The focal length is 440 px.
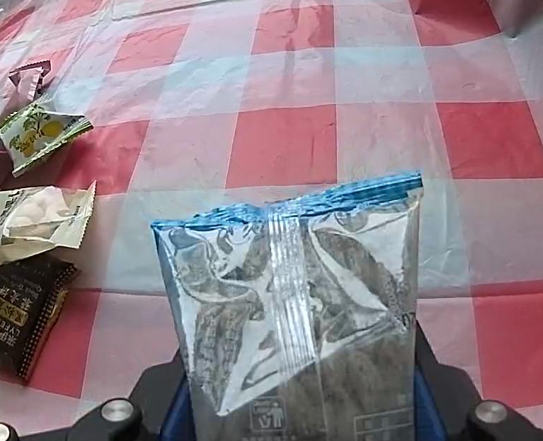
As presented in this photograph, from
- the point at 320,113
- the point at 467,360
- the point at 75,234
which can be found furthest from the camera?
the point at 320,113

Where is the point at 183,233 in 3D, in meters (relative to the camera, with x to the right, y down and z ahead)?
(-0.022, 0.003, 0.108)

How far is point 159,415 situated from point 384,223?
6.6 centimetres

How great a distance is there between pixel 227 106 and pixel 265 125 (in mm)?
32

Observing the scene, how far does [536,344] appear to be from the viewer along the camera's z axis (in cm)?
15.3

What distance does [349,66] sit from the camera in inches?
10.27

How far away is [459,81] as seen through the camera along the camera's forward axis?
23.9 cm

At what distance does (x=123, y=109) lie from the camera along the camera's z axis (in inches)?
10.94

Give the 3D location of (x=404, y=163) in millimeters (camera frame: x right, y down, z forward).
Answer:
(67, -29, 214)

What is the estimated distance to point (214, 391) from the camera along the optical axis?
9.3cm

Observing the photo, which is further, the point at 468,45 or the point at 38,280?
the point at 468,45

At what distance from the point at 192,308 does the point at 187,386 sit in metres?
0.02

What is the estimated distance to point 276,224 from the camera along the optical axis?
104 millimetres

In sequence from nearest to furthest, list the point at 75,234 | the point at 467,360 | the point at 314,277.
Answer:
the point at 314,277 → the point at 467,360 → the point at 75,234

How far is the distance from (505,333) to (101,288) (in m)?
0.19

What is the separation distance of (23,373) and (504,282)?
0.23 meters

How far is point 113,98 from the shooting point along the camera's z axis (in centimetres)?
28.8

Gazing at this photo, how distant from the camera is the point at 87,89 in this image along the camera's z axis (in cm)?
30.2

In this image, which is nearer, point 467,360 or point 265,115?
point 467,360

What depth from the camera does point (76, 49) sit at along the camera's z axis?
1.119 ft

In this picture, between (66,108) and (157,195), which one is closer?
(157,195)

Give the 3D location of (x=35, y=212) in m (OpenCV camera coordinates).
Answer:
(-0.125, -0.004, 0.207)

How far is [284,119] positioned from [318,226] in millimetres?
155
